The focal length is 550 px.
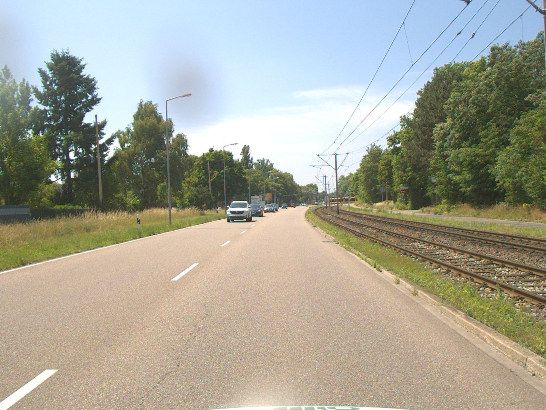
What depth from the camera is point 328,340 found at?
6.17m

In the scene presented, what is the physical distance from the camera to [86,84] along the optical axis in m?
60.3

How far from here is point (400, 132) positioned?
74.8 meters

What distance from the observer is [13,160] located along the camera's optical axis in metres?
39.6

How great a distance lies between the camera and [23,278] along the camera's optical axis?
38.3ft

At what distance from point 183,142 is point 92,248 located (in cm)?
5461

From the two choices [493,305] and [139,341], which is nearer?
[139,341]

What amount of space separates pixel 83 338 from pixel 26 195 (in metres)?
37.2

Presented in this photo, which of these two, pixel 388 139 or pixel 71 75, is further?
pixel 388 139

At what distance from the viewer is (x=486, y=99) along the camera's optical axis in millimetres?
45684

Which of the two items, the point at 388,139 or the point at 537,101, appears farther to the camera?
the point at 388,139

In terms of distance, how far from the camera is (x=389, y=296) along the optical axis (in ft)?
29.4

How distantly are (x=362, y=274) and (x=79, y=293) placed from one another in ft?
18.5

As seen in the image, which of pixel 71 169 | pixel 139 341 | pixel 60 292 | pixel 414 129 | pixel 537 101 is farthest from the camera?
pixel 414 129

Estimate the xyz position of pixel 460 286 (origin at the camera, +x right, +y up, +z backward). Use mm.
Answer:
(2860, -1185, -8326)

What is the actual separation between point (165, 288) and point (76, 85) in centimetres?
5303

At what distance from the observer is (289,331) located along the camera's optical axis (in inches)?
264

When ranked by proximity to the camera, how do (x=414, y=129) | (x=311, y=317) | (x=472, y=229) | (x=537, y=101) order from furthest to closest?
1. (x=414, y=129)
2. (x=537, y=101)
3. (x=472, y=229)
4. (x=311, y=317)

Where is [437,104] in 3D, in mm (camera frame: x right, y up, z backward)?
(17953, 10385, -59480)

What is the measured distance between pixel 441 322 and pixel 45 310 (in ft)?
18.1

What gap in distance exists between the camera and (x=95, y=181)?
189 ft

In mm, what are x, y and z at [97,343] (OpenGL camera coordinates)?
(-1920, -1439, -6080)

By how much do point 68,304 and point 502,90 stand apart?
139 ft
